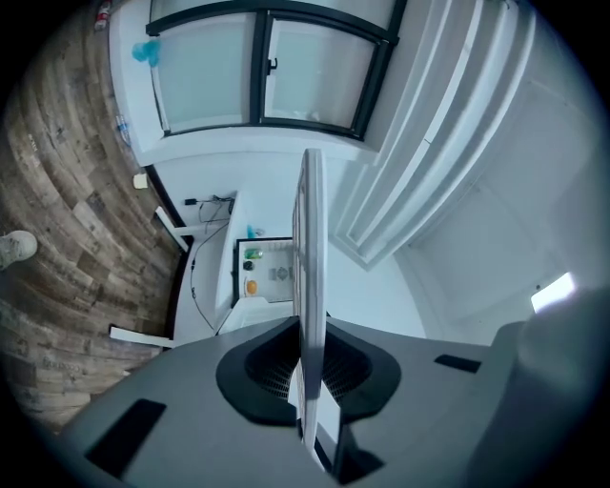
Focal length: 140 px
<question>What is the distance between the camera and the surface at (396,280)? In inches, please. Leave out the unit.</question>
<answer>60.8</answer>
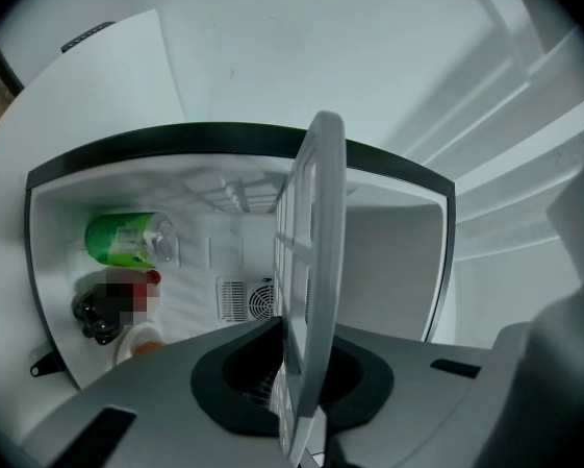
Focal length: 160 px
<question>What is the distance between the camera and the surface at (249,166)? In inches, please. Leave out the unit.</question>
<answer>4.1</answer>
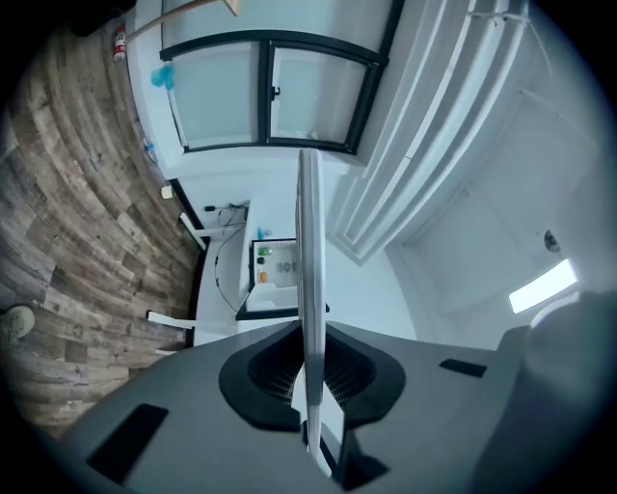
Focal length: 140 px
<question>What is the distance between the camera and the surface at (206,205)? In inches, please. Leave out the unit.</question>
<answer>49.5</answer>
